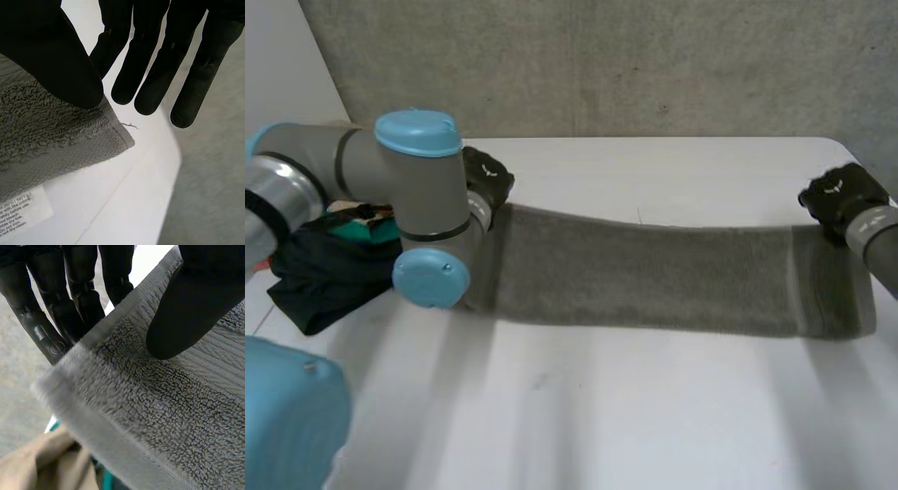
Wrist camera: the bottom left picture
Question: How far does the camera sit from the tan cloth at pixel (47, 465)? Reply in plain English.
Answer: The camera is 194 mm from the tan cloth at pixel (47, 465).

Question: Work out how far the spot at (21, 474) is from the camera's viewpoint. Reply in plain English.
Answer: It's roughly 157 mm from the lens.

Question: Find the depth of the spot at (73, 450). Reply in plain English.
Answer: It's 228 mm away.

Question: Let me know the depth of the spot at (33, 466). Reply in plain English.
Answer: It's 164 mm away.

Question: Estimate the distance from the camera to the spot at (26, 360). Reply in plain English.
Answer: 511 mm from the camera.

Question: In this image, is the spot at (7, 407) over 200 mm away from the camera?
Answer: yes

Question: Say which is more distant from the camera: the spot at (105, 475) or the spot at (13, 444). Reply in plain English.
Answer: The spot at (13, 444) lies farther out.

